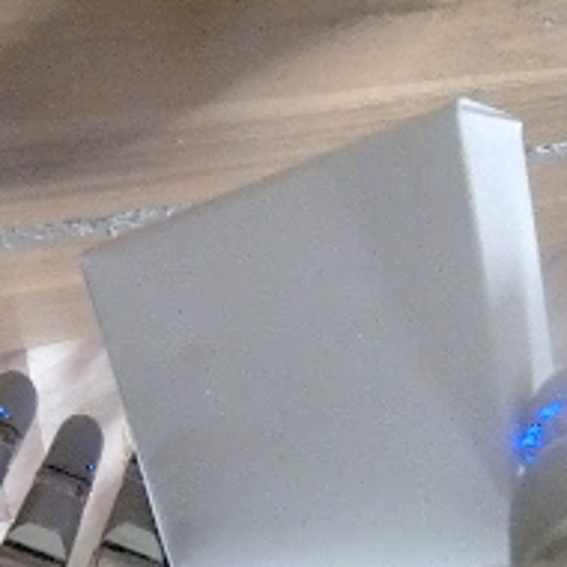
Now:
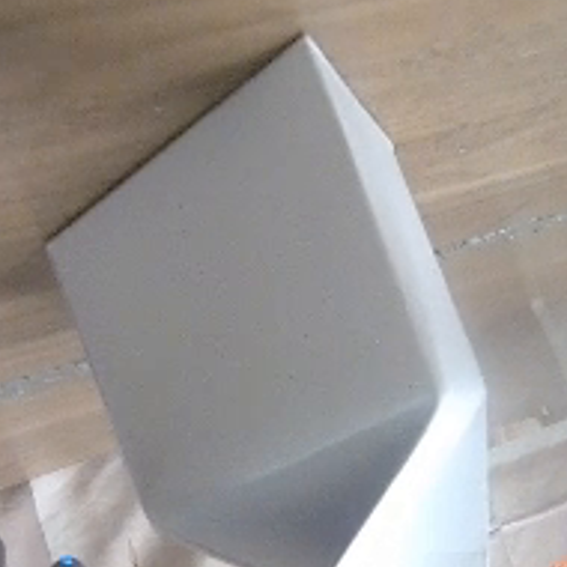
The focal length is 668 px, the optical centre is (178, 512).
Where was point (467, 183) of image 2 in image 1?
[544, 71]
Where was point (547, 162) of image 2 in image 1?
out of view
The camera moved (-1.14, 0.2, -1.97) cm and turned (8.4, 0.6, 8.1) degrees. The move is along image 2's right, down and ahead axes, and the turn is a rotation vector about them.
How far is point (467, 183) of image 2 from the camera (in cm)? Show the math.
Match in image 1: (544, 71)
Lens distortion: small, but non-square pixels can throw off triangulation
Depth: about 26.1 cm
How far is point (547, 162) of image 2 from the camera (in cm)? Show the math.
Match in image 1: out of view, so can't triangulate
Depth: about 27.7 cm
